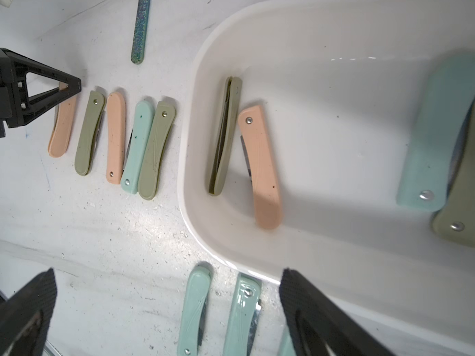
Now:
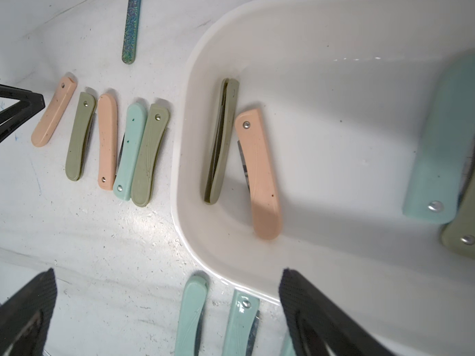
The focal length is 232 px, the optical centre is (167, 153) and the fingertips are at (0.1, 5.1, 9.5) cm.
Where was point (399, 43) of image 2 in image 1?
[391, 44]
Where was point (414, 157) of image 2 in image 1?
[406, 149]
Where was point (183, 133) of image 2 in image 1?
[190, 128]
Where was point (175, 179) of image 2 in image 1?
[181, 172]
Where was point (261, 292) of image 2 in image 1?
[263, 279]
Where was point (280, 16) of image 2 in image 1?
[283, 18]
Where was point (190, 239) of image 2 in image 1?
[197, 228]
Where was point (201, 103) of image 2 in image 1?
[207, 99]
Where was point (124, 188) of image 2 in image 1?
[131, 182]
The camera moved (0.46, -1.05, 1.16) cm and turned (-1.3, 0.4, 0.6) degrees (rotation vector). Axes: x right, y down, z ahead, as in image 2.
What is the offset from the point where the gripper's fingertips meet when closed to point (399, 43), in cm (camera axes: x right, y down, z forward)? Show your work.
Same point in image 1: (391, 44)
Lens distortion: small
Corrected for the turn = (391, 44) rotated by (1.3, -0.4, -0.6) degrees = (389, 36)
Shift in x = 389 - 399 = -10 px
Pixels from centre = 389 - 167 = 222 px
Depth = (focal length * move right - pixels from centre * move ahead) / shift = (232 * 0.46 - 222 * 1.16) / (-10) = (106.72 - 257.52) / (-10) = -150.8 / (-10) = 15.1 cm
Right of the camera ~ 15.2 cm
Down from the camera ~ -6.7 cm
From the fingertips = (right, down, depth) - fingertips = (15.2, -6.7, 15.1) - (0.1, 5.1, 9.5) = (15.1, -11.8, 5.6) cm
Between the fingers? no
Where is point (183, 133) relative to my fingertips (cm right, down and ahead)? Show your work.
Same point in image 1: (190, 128)
Lens distortion: small, but non-square pixels can throw off triangulation
Estimated depth ~ 16.3 cm
Right of the camera = (x - centre x) * depth / focal length = (183 - 167) * 16.3 / 232 = 1.1 cm
Down from the camera = (y - centre y) * depth / focal length = (133 - 153) * 16.3 / 232 = -1.4 cm
From the fingertips = (right, down, depth) - fingertips = (1.1, -1.4, 16.3) - (0.1, 5.1, 9.5) = (1.0, -6.5, 6.8) cm
Between the fingers? no
